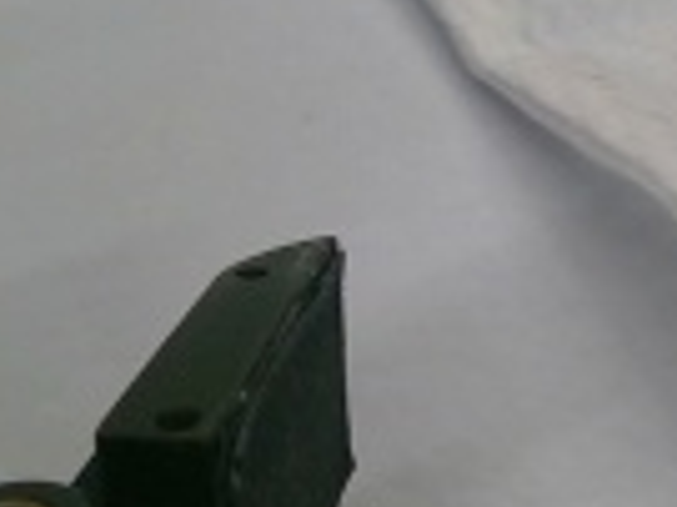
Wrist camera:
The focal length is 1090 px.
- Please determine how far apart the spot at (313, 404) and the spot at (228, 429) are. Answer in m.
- Roughly 0.020 m in a straight line.
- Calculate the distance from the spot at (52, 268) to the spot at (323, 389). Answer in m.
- Estimated: 0.068 m.
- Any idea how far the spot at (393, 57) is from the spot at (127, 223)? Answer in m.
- Around 0.051 m.
